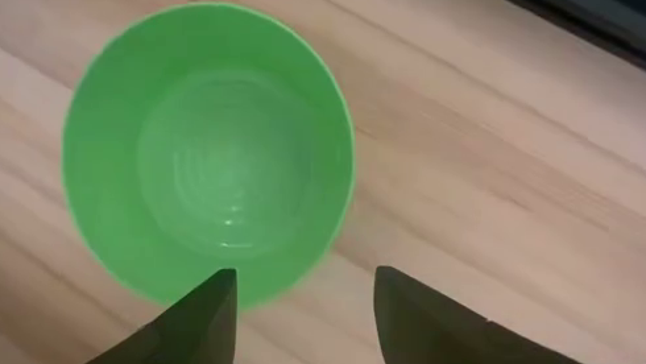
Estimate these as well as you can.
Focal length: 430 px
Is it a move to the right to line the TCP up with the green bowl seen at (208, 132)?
no
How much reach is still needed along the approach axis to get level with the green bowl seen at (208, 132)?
~11.0 centimetres
